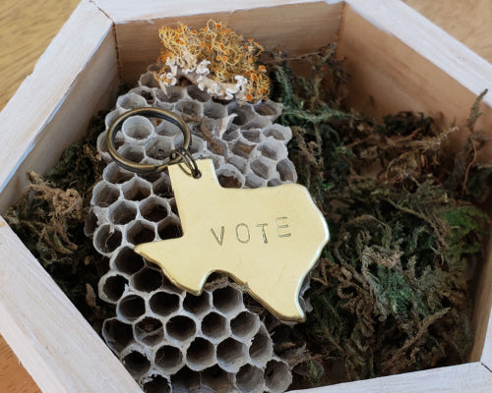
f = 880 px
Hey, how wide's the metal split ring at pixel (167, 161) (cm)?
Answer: That'd be about 2.9cm.
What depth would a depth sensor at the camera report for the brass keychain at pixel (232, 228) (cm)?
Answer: Depth: 27.5cm.
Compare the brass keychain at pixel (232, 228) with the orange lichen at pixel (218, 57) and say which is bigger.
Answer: The brass keychain wins.
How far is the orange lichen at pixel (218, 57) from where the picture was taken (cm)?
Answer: Somewhere near 30.7cm.
